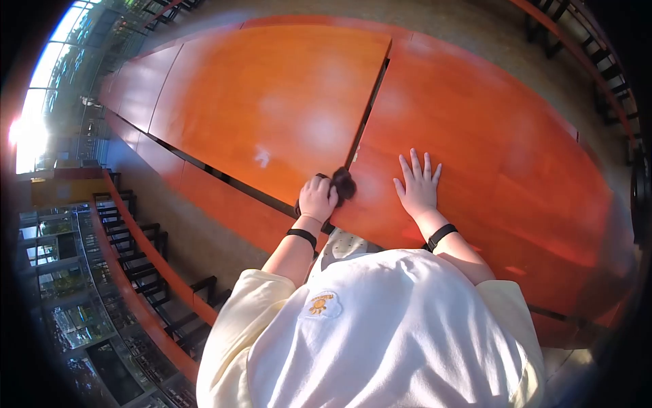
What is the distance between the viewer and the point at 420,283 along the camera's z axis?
23.2 centimetres

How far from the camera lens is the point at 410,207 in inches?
18.54

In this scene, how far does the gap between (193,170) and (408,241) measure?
53.90 inches

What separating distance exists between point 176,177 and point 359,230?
1.56m

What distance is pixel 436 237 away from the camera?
39.8 cm

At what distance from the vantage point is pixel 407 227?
20.31 inches

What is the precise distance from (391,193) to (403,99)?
0.25m

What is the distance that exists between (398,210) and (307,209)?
23.0 centimetres

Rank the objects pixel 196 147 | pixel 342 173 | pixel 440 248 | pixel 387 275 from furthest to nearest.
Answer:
1. pixel 196 147
2. pixel 342 173
3. pixel 440 248
4. pixel 387 275

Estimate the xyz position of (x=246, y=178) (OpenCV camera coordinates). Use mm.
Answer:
(-263, -61, 631)

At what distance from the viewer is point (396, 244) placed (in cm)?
52.9

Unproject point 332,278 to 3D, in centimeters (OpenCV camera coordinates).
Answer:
(0.5, 10.8, 26.7)

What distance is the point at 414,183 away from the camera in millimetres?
463

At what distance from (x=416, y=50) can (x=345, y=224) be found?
2.015ft

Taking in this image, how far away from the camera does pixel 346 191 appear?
1.708 ft

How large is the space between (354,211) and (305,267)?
0.667 ft

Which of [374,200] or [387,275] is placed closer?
[387,275]

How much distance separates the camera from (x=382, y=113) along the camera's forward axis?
1.645ft

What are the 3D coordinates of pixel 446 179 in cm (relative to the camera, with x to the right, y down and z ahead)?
(29.2, -4.5, 46.3)

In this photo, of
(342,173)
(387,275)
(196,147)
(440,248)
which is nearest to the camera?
(387,275)

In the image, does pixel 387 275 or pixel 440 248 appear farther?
pixel 440 248

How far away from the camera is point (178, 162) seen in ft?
4.18

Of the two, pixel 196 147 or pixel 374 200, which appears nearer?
pixel 374 200
